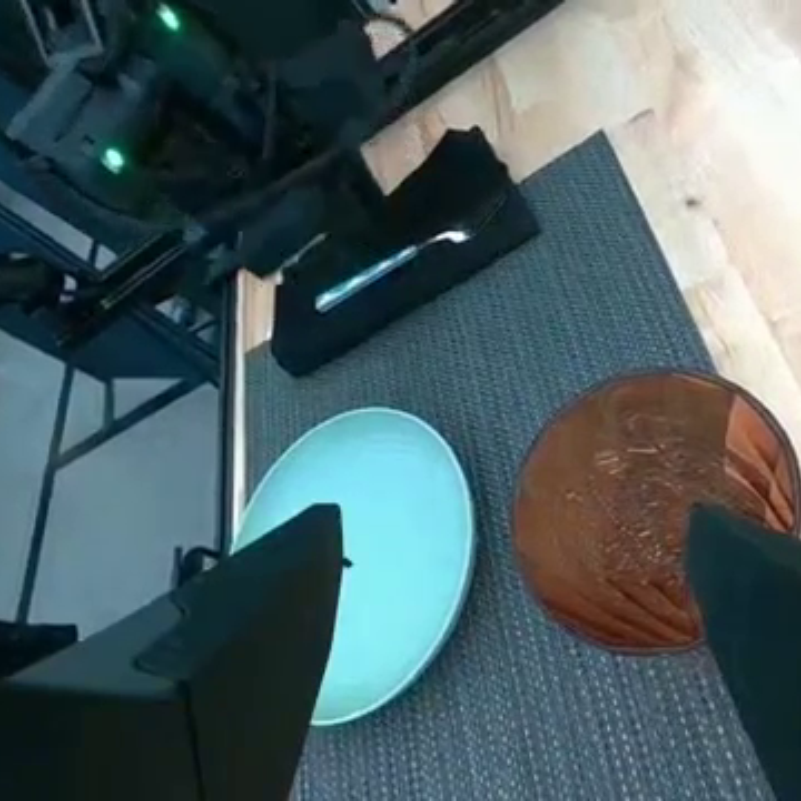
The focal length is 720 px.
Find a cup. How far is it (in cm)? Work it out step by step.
Position in the image: (659, 510)
Edges: (548, 615), (748, 394)
Apparent size = sqrt((748 - 548)^2 + (615 - 394)^2) = 298 px
True size: about 8.8 cm
Distance from the camera = focal length * true size / apparent size = 720 * 8.8 / 298 = 21.3 cm
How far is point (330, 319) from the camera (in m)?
0.576
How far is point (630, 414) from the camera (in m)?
0.230
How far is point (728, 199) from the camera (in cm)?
43.5
